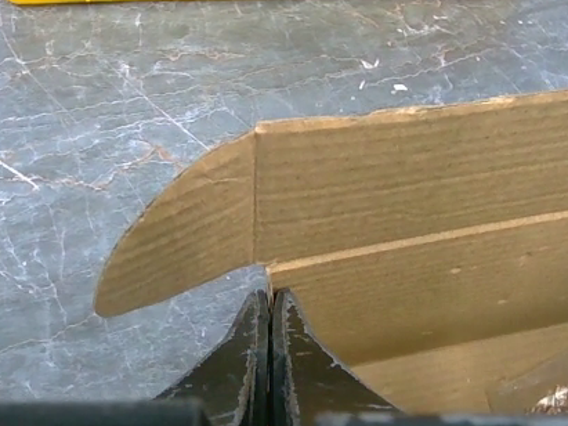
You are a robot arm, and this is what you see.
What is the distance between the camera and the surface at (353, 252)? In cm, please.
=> 13.6 centimetres.
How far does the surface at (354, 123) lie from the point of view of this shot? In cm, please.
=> 9.7 centimetres.
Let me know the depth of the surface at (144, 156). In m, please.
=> 0.282 metres.
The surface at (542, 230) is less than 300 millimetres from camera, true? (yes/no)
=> Yes.
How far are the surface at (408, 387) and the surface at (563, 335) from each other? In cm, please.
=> 7.3 centimetres.
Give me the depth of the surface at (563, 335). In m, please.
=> 0.228 metres.
